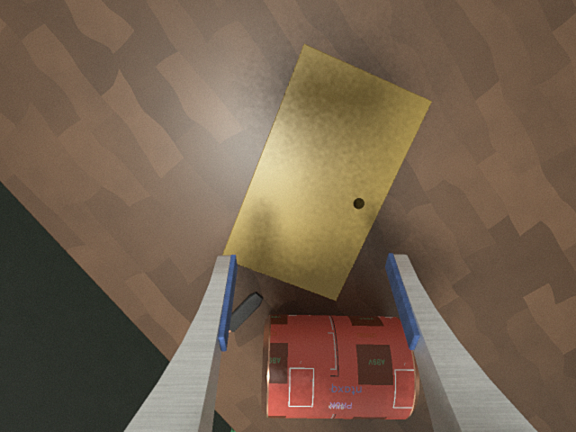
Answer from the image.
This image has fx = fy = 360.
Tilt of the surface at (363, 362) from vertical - 50°
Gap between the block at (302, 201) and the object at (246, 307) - 3.6 cm
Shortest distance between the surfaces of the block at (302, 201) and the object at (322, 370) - 2.2 cm
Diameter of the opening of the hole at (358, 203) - 0.8 cm
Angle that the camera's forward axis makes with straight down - 14°
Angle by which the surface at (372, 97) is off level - 0°
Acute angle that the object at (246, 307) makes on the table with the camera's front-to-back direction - 46°
